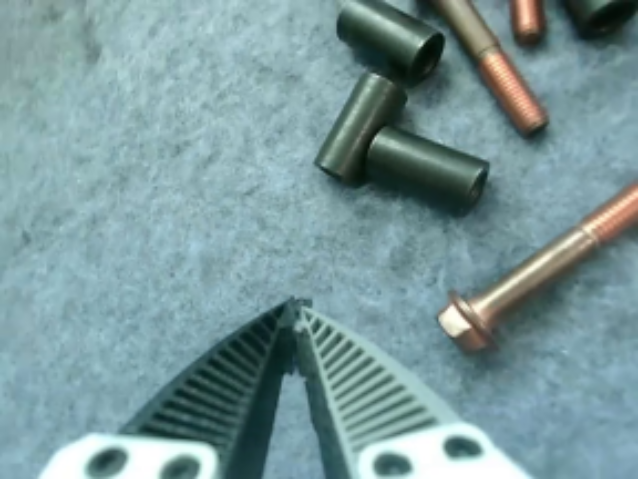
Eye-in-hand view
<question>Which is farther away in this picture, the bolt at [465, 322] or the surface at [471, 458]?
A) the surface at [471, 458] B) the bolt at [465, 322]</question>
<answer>B</answer>
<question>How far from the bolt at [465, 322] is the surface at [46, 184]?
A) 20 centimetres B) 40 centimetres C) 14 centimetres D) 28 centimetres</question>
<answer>A</answer>
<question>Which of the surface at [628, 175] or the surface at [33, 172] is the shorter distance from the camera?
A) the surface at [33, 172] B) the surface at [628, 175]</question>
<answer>B</answer>
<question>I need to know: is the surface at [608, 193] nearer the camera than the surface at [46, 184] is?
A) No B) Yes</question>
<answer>B</answer>
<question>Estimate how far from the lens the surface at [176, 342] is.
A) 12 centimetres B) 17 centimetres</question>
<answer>B</answer>
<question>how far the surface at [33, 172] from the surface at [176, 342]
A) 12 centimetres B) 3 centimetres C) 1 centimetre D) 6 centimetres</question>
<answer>A</answer>
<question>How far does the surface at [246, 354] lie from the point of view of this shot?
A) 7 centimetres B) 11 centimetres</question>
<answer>B</answer>
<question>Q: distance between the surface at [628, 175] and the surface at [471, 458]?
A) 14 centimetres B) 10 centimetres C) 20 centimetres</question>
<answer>B</answer>
